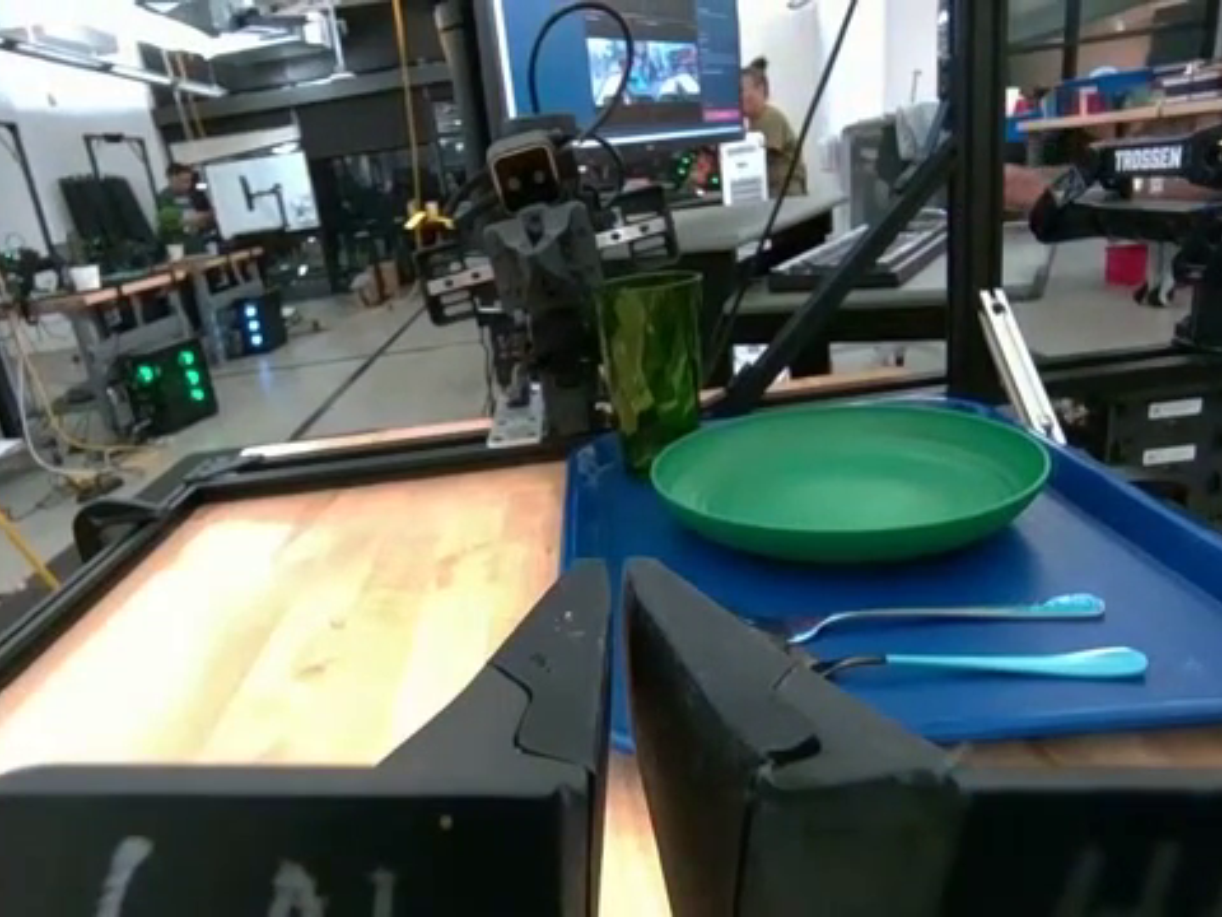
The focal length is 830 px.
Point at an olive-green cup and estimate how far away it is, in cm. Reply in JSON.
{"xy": [650, 304], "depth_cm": 63.1}
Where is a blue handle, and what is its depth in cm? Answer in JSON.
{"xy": [1113, 661], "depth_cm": 37.2}
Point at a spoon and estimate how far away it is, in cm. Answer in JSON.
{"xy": [1080, 607], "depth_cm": 41.8}
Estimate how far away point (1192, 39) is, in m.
4.077
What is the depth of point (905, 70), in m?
4.296
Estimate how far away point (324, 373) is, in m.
4.792
